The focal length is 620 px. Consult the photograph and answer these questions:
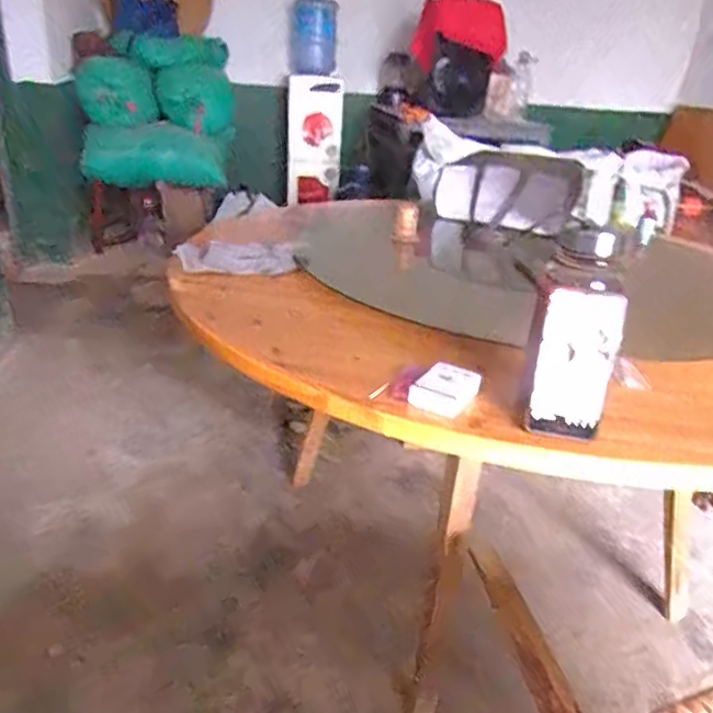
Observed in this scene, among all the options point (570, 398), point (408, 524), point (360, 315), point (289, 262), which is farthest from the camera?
point (408, 524)

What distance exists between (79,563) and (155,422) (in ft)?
2.471

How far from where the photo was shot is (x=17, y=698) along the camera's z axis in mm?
1132

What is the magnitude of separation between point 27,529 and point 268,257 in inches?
38.14

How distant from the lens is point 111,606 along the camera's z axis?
50.36 inches

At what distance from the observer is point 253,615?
1314 millimetres

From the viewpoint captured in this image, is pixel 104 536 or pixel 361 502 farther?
pixel 361 502

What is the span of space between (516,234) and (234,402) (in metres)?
1.091

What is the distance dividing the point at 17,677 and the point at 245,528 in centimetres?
56.1

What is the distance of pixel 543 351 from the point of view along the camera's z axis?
682mm

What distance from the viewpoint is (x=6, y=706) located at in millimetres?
1122

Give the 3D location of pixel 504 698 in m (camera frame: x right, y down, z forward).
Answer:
(0.247, 0.573, 1.039)

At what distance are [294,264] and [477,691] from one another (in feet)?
2.774

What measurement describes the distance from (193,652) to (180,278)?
0.726 meters

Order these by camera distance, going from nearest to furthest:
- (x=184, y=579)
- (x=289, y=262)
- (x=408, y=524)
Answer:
(x=289, y=262), (x=184, y=579), (x=408, y=524)

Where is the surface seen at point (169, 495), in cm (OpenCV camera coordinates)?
(-49.5, 36.7, 164.1)

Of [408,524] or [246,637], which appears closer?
[246,637]

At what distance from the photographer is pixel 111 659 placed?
1.186 metres

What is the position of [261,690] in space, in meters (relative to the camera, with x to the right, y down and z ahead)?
(-0.176, 0.620, 1.151)

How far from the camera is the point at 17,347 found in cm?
230.8

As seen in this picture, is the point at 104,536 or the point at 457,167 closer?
the point at 104,536

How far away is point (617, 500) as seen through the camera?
5.454ft

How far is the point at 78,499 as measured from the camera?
162.3 centimetres
